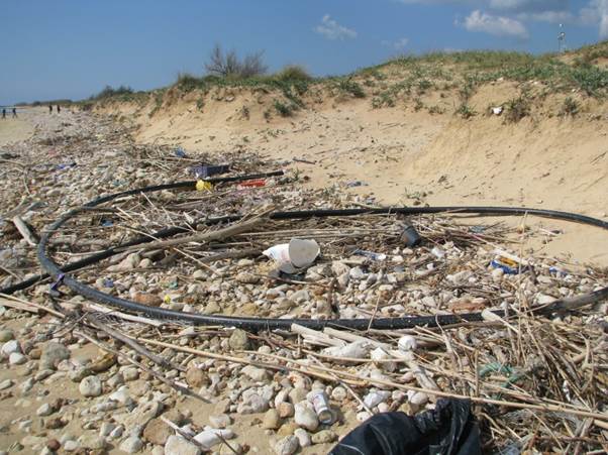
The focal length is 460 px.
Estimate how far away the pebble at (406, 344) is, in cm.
249.0
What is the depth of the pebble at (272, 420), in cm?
211.1
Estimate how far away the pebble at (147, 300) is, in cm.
330.1
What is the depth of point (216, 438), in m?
2.006
